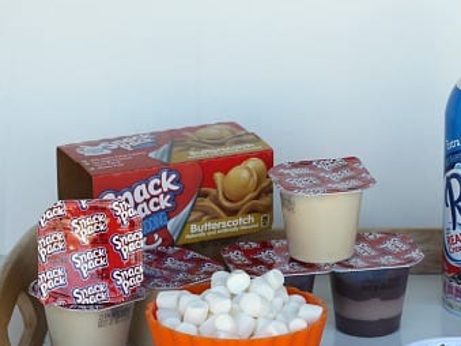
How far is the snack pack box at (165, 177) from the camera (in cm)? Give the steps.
Endpoints: (58, 196), (274, 164)
Physical size ≈ 15.3 cm
Apparent size = sqrt((274 - 58)^2 + (196 - 164)^2) = 218 px
Focal length ≈ 2170 px
Distance = focal length * physical size / apparent size = 2170 * 15.3 / 218 = 152.3 cm
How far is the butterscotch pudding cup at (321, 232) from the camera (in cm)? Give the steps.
Endpoints: (283, 226), (358, 226)
Physical size ≈ 5.1 cm
Apparent size = 358 - 283 = 75 px
Distance = focal length * physical size / apparent size = 2170 * 5.1 / 75 = 147.6 cm
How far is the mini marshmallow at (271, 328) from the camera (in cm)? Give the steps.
Endpoints: (255, 331), (287, 327)
Physical size ≈ 2.0 cm
Apparent size = sqrt((287 - 255)^2 + (331 - 327)^2) = 32 px
Distance = focal length * physical size / apparent size = 2170 * 2.0 / 32 = 135.6 cm
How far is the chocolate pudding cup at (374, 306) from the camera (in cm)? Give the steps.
Endpoints: (330, 290), (406, 290)
Physical size ≈ 5.3 cm
Apparent size = 406 - 330 = 76 px
Distance = focal length * physical size / apparent size = 2170 * 5.3 / 76 = 151.3 cm
